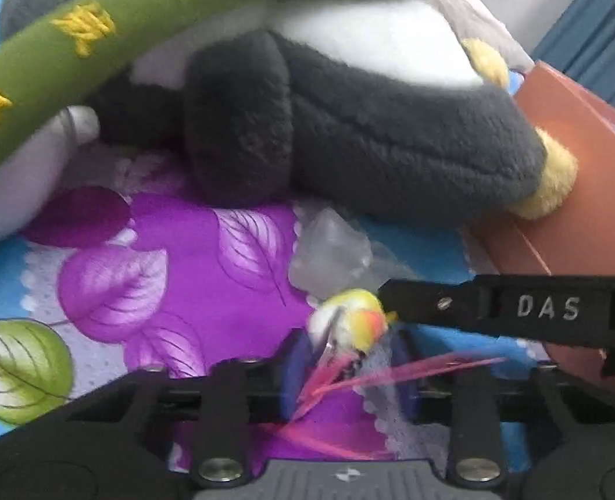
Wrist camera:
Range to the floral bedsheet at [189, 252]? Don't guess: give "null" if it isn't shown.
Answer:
6.5 in
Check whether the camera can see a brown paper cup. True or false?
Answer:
false
